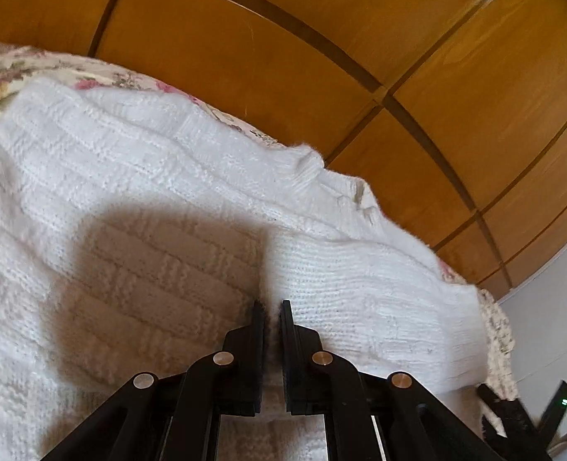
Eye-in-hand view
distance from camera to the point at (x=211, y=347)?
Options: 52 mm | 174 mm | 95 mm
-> 95 mm
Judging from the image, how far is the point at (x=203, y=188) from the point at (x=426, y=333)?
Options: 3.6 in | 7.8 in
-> 7.8 in
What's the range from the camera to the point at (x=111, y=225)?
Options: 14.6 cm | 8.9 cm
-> 8.9 cm
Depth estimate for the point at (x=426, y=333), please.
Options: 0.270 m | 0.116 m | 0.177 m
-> 0.177 m
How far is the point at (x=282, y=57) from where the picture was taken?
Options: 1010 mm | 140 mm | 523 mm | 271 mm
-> 271 mm
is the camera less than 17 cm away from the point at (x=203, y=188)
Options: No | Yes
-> Yes
